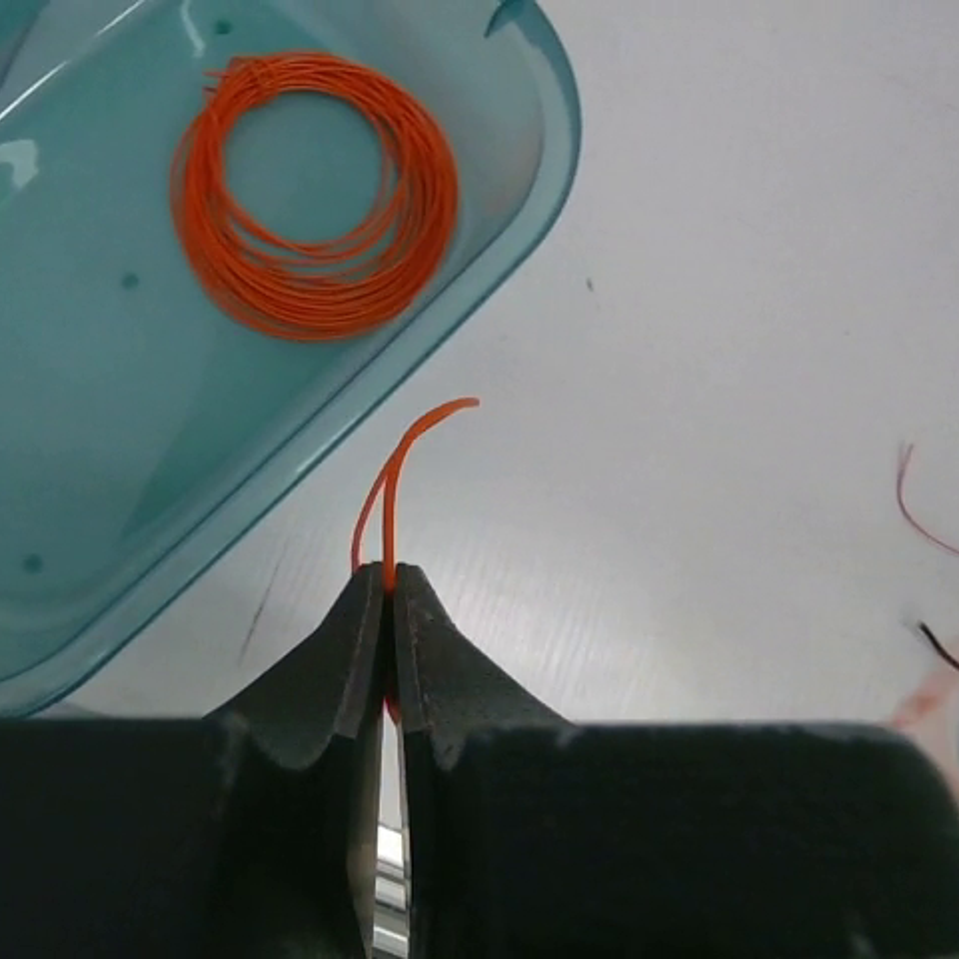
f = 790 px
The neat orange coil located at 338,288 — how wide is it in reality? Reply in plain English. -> 5.2 in or so.
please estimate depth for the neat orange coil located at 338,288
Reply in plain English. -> Its depth is about 14.2 in.
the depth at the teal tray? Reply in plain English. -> It's about 13.7 in away.
